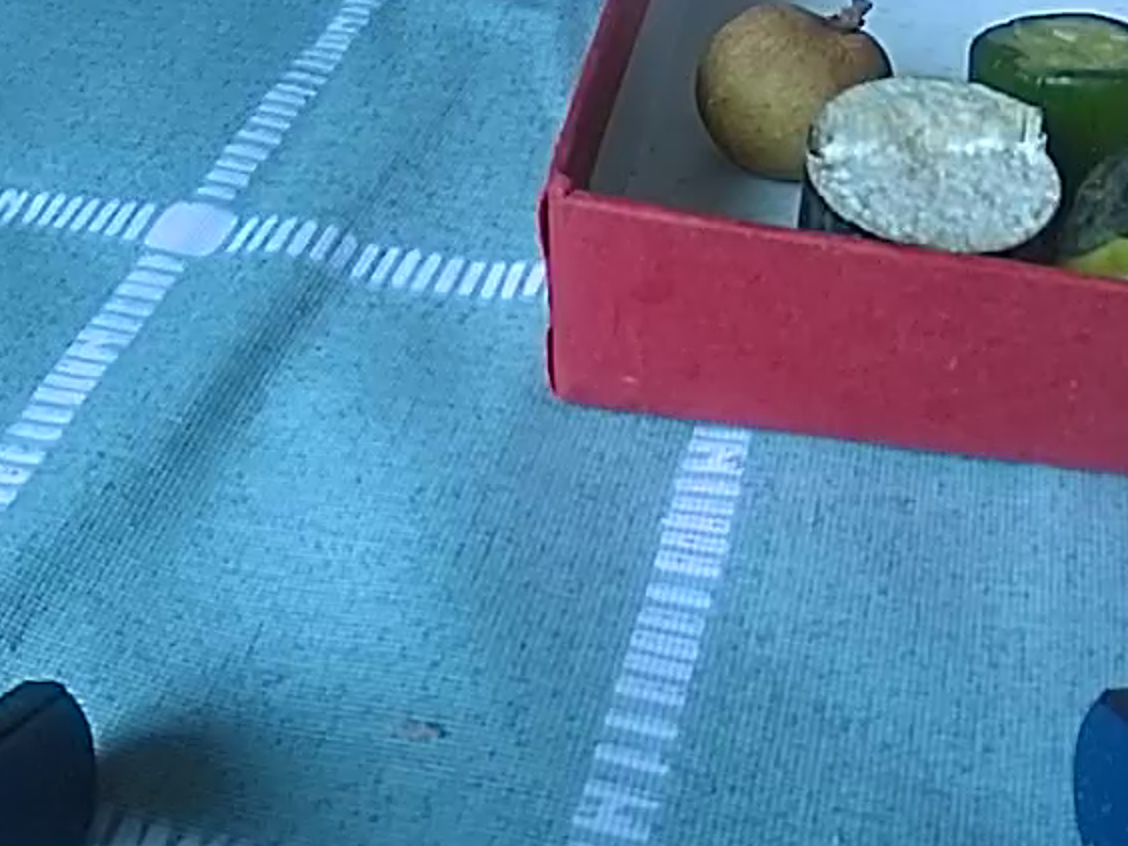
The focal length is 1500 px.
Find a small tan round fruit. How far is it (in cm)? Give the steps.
Position in the image: (769, 65)
Opposite edges: (719, 148), (837, 12)
Apparent span = sqrt((837 - 719)**2 + (148 - 12)**2) = 180 px
True span ~ 2.9 cm
Distance = focal length * true span / apparent span = 1500 * 2.9 / 180 = 24.2 cm
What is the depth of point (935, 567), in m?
0.181
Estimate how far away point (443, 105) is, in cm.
26.8
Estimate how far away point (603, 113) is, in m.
0.208
